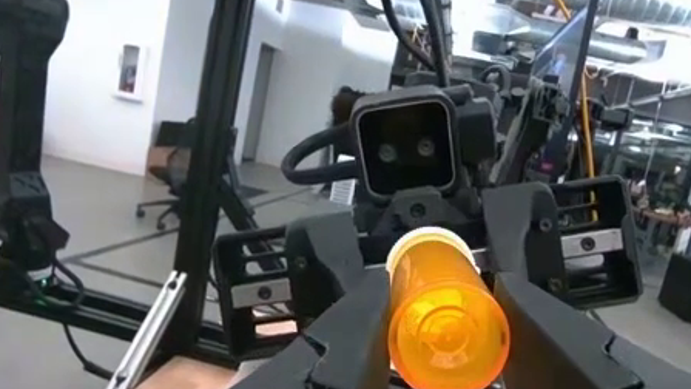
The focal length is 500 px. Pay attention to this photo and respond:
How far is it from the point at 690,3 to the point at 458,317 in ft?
16.733

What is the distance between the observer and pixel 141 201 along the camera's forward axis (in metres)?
4.617

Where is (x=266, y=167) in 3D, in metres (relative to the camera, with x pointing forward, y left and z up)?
(5.461, 0.825, 0.286)

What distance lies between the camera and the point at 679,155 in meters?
4.717

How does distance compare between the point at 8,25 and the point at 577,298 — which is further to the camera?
the point at 8,25

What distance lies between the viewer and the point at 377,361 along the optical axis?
78 millimetres

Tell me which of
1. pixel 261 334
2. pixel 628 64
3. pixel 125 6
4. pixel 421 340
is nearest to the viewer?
pixel 421 340

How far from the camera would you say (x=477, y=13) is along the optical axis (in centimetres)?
473.7

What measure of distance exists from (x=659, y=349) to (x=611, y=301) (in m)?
3.787

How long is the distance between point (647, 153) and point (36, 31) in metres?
5.431

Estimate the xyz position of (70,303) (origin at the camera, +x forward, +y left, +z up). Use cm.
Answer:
(70.3, 36.5, -14.6)

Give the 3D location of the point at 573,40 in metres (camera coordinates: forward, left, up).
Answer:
(0.972, -0.467, 0.315)

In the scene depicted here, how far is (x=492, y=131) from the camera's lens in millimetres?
232

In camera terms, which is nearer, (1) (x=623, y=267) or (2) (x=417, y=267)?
(2) (x=417, y=267)

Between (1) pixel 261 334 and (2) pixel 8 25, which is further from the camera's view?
(2) pixel 8 25

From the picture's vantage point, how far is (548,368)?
0.072 m

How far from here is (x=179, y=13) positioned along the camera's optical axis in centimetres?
525.9

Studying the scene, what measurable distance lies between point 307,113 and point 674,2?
11.819 ft

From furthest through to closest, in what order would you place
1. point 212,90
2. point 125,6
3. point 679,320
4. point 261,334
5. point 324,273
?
point 125,6, point 679,320, point 212,90, point 261,334, point 324,273

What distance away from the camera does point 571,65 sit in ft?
3.143

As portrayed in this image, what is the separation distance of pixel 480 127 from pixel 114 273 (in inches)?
124.29

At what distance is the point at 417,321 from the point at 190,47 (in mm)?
5766

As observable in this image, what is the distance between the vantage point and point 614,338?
0.068m
